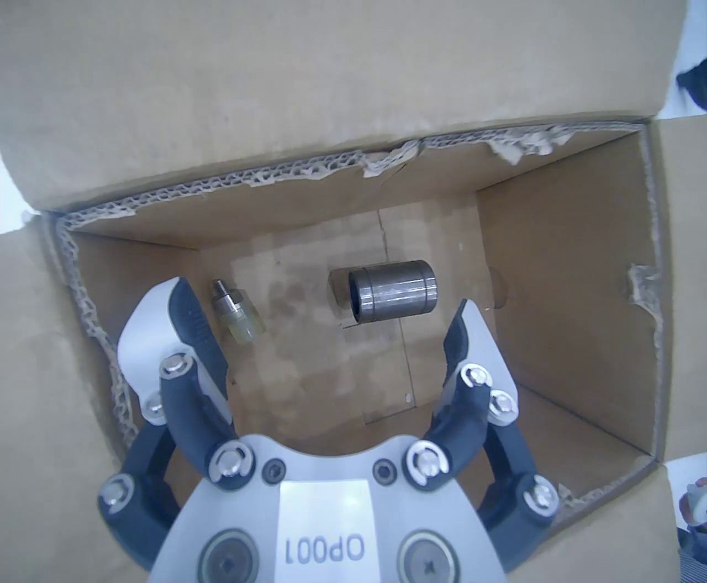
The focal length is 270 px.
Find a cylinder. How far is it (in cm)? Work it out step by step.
Position in the image: (395, 293)
Edges: (389, 263), (397, 318)
Apparent span = √((397 − 389)² + (318 − 263)²) = 56 px
Physical span ≈ 4.7 cm
Depth = focal length × physical span / apparent span = 270 × 4.7 / 56 = 22.7 cm
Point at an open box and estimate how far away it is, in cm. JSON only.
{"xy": [558, 265], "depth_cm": 21.1}
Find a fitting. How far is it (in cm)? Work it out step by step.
Position in the image: (237, 317)
Edges: (215, 280), (254, 339)
Apparent span = √((254 − 215)² + (339 − 280)²) = 71 px
Physical span ≈ 6.1 cm
Depth = focal length × physical span / apparent span = 270 × 6.1 / 71 = 23.2 cm
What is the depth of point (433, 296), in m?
0.224
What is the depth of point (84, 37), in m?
0.085
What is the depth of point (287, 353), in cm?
25.1
